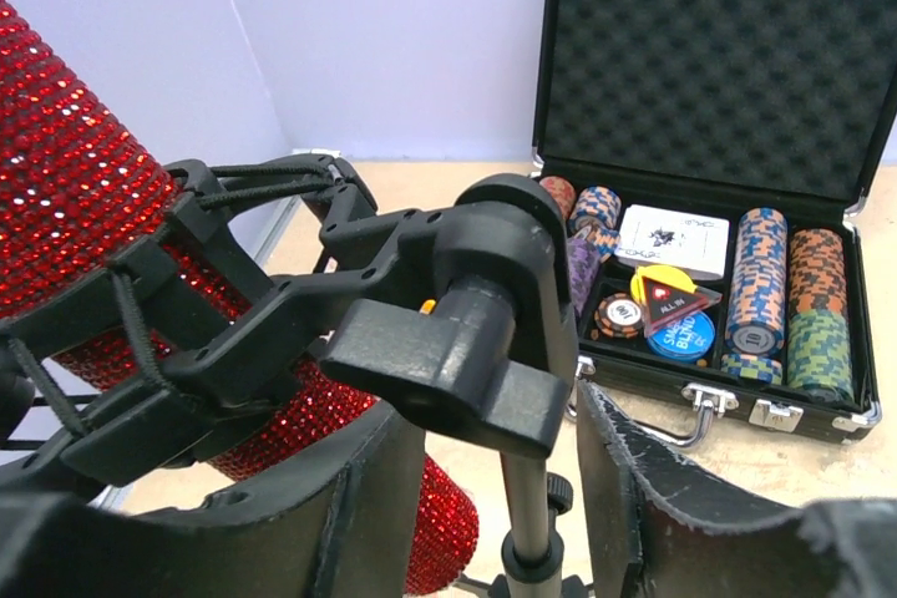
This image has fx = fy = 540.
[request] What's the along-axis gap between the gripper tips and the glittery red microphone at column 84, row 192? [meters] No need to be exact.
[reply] Roughly 0.01 m.
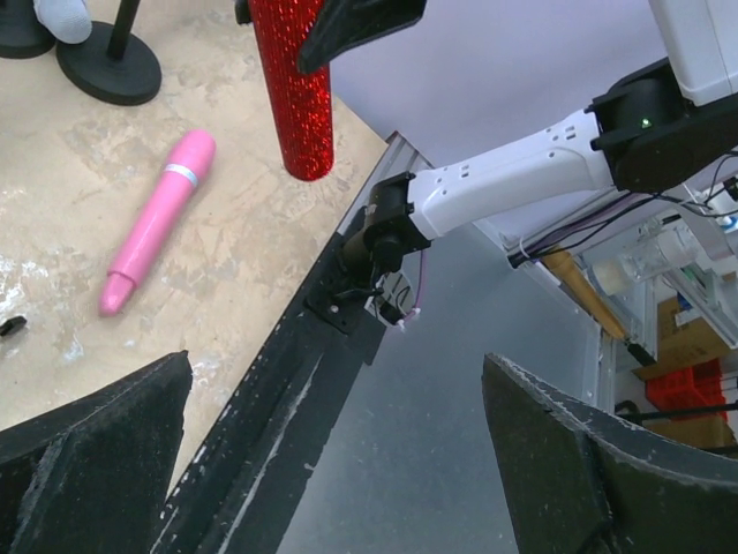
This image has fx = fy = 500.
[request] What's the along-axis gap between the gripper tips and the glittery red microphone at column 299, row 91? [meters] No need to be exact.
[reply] Roughly 0.19 m.
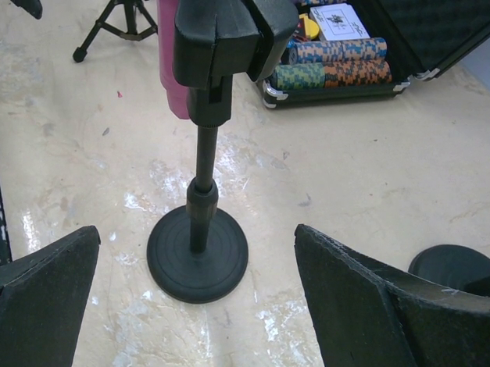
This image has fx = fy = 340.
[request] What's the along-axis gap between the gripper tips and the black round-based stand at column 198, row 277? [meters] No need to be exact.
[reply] Roughly 0.09 m.
